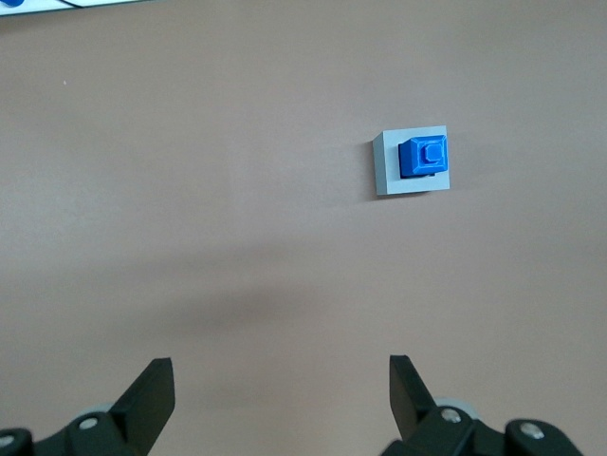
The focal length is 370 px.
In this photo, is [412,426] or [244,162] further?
[244,162]

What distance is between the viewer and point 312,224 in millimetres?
599

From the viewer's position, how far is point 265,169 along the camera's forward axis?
0.594m

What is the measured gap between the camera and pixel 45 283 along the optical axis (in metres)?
0.598

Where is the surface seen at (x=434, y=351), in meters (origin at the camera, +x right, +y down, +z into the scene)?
(0.212, 0.204, 0.608)

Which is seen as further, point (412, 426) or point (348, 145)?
point (348, 145)

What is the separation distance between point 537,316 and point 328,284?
355 mm

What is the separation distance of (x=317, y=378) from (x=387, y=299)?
0.176m

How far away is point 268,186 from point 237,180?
52 millimetres

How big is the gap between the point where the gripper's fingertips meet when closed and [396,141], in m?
0.428

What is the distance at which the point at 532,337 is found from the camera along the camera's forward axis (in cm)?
60.8

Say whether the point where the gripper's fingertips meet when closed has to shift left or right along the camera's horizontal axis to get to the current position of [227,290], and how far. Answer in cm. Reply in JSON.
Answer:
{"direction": "left", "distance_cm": 12.3}

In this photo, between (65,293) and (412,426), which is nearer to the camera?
(412,426)

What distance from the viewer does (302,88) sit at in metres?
0.589

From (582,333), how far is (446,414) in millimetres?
679

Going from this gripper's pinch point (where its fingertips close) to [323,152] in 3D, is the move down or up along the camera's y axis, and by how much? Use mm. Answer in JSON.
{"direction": "up", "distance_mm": 177}

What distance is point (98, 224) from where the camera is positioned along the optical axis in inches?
23.42

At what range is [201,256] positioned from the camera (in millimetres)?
599

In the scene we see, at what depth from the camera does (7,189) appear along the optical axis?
0.591 meters

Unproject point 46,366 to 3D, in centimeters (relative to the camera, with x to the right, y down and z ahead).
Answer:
(-43.6, 23.0, 60.5)

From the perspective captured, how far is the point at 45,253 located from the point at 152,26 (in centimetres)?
40.9

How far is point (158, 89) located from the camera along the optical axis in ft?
1.925

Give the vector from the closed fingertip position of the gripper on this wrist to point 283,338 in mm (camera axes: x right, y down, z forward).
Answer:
(-31, 129, 450)

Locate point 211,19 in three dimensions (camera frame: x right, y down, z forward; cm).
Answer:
(-15.5, -33.6, 58.2)

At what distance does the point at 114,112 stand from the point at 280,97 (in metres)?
0.270
